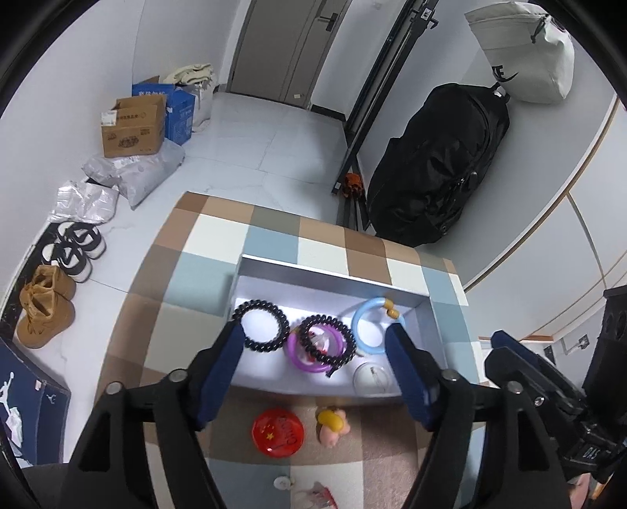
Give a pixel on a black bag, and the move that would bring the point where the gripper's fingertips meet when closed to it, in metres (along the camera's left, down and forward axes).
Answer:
(439,165), offset (-0.253, -0.239, 0.274)

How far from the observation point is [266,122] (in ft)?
5.028

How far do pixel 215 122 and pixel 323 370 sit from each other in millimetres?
1689

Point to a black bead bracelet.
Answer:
[261, 325]

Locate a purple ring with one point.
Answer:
[310,358]

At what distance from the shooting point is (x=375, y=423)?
185 millimetres

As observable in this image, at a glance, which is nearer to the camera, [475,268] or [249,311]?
[249,311]

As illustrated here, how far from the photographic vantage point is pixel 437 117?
1.296 ft

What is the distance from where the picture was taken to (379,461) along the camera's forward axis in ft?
0.525

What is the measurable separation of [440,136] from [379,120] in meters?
0.908

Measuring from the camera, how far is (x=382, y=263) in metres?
0.323

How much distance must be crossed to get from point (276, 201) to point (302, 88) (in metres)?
1.663

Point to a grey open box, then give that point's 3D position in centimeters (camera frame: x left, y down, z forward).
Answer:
(325, 276), at (-1.1, 0.8, 19.7)

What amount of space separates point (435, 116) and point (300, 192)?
0.778 meters

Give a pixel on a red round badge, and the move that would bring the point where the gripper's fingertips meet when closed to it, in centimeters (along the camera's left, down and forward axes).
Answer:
[277,432], offset (2.7, 9.3, 2.3)

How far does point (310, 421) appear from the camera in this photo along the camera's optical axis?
0.565ft

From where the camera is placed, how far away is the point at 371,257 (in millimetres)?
323

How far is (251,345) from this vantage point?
0.634ft

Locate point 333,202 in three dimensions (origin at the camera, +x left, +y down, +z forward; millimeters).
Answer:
(-101, -312, 1139)

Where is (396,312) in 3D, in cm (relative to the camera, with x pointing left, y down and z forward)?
(-8.1, 4.4, 22.1)

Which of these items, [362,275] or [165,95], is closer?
[362,275]

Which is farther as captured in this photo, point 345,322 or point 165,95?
point 165,95
